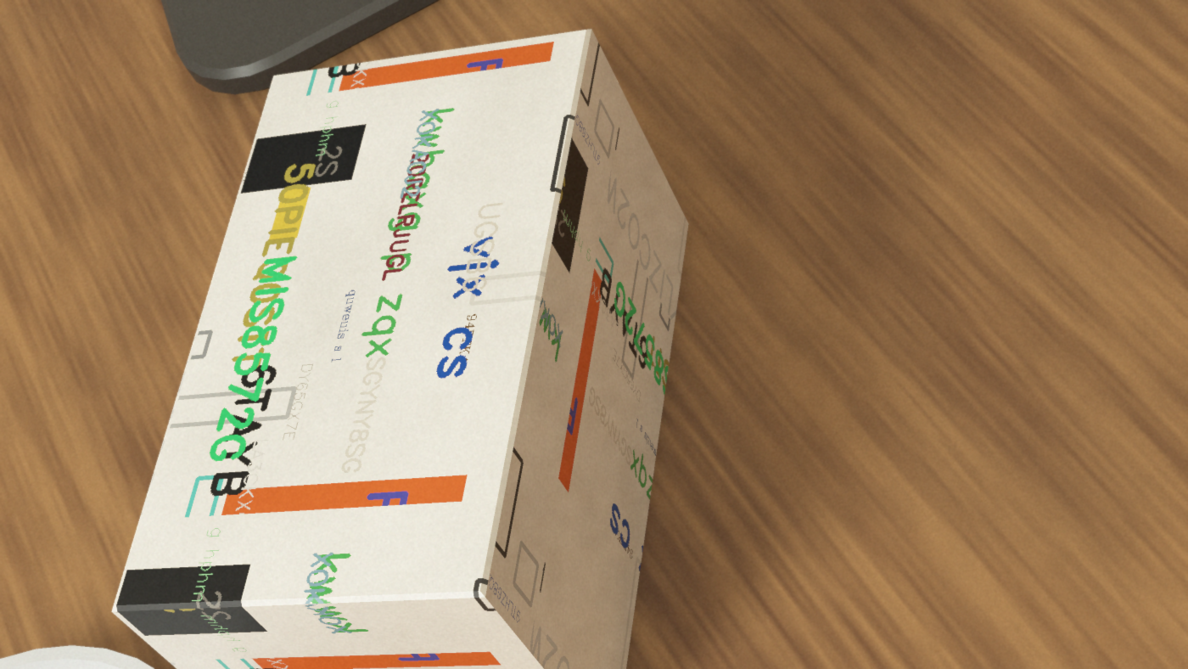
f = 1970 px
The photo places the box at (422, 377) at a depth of 364 mm.
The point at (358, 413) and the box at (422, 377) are 14 mm apart.
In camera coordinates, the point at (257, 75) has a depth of 528 mm.
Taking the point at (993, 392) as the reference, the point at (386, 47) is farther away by 127 mm.
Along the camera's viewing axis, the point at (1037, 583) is 373 mm out.
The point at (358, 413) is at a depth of 365 mm.
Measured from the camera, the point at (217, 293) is 396 mm away.
